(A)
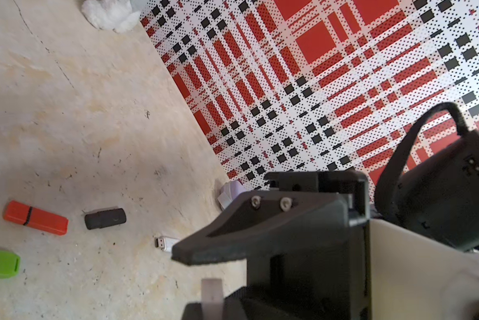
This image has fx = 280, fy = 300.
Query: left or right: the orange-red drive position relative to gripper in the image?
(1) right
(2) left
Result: (2) left
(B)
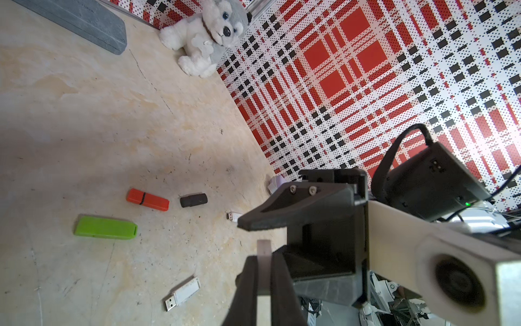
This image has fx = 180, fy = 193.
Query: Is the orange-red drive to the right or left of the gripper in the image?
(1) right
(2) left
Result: (2) left
